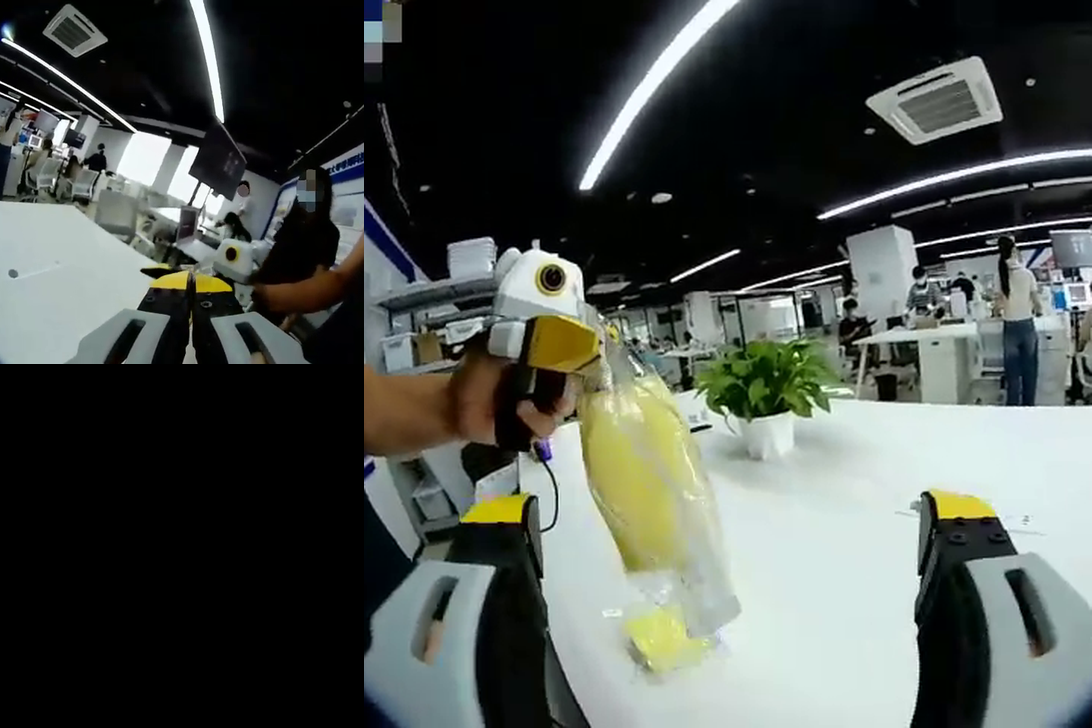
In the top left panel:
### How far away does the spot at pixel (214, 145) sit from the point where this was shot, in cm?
86.8

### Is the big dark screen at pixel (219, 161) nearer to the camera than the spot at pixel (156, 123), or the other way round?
big dark screen at pixel (219, 161)

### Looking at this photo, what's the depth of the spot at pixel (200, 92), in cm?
267.6

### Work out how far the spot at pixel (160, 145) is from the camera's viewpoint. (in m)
5.429

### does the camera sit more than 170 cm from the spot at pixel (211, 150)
no

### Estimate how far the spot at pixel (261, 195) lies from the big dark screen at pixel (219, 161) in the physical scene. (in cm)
398.1

